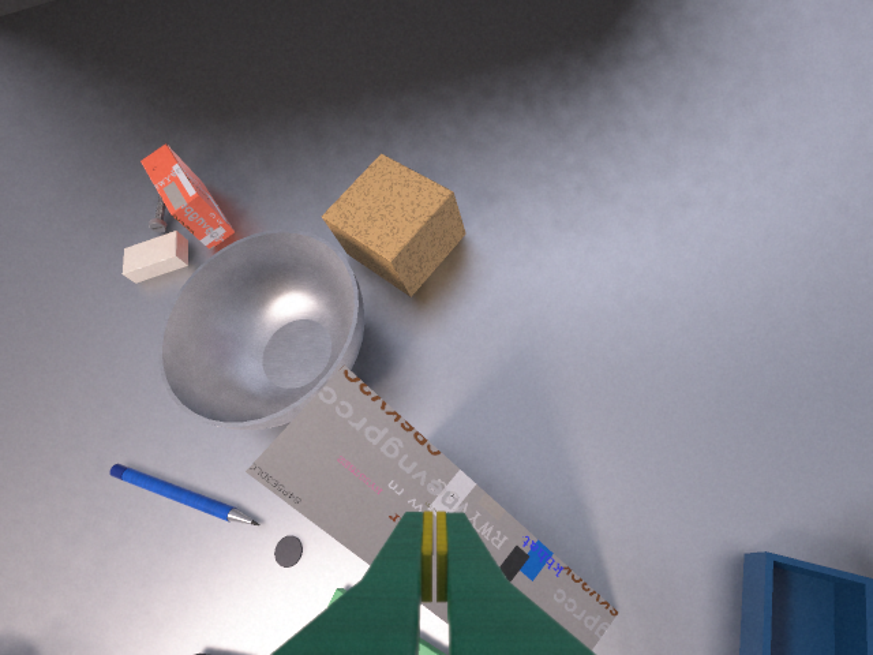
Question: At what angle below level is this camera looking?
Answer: 62 deg.

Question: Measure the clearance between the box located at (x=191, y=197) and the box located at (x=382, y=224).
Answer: 12.3 cm.

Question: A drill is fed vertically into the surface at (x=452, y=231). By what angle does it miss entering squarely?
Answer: 90 deg.

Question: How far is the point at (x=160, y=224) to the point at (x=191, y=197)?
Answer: 8.5 cm.

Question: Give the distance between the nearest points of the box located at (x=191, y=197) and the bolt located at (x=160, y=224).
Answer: 0.9 cm.

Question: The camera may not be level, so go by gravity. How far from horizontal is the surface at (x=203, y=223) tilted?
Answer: 90 deg.

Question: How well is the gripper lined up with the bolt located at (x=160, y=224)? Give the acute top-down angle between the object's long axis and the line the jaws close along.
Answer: 84 deg.

